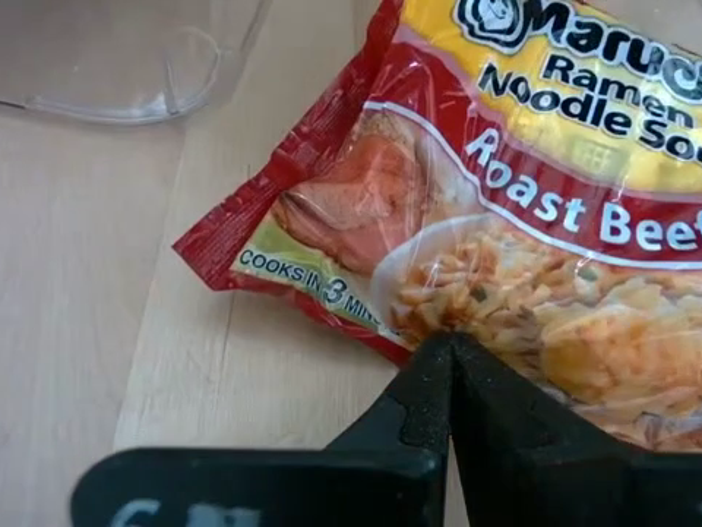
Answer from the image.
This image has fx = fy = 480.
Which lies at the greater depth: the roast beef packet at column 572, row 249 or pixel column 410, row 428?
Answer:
roast beef packet at column 572, row 249
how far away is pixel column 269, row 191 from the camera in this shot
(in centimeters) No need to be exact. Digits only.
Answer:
11
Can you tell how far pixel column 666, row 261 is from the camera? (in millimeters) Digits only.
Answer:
97
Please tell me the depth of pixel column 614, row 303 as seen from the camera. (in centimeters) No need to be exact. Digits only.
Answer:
9
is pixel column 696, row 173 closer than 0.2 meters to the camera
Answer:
Yes.
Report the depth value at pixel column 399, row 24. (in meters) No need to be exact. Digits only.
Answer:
0.12
